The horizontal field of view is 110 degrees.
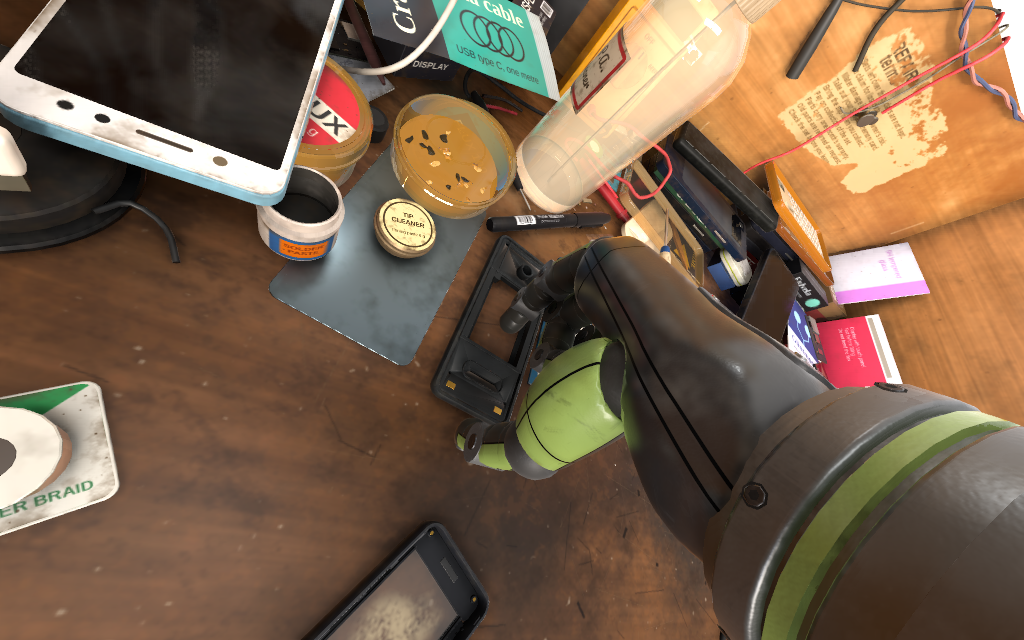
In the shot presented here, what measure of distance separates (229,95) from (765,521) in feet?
0.668

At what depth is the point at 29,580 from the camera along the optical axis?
10.5cm

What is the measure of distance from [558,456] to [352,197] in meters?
0.173

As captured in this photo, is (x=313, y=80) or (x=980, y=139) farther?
(x=980, y=139)

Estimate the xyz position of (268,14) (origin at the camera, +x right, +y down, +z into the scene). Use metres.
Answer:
(-0.106, -0.133, 0.157)

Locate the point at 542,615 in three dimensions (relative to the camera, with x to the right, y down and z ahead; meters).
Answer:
(0.016, 0.155, 0.190)

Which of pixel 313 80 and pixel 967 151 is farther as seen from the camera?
pixel 967 151

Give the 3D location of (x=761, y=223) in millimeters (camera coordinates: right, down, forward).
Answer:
(278, -107, 403)

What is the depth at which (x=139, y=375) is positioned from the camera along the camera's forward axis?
0.131m

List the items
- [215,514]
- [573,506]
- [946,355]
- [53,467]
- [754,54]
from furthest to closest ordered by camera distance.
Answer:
[946,355] > [754,54] > [573,506] > [215,514] > [53,467]

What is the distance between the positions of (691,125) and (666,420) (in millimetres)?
402

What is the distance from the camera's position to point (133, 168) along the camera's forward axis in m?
0.144

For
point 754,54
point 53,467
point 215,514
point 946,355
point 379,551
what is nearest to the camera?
point 53,467

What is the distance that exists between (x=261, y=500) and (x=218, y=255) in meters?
0.103

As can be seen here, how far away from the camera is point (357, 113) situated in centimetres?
17.9

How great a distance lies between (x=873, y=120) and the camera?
357 millimetres

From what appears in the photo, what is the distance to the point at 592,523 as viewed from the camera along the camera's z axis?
227 millimetres

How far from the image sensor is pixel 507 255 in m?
0.246

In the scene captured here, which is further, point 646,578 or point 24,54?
point 646,578

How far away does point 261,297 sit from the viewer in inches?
6.30

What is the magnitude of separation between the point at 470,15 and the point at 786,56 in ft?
0.975

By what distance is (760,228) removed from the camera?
440mm

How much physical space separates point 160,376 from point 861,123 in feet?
1.852
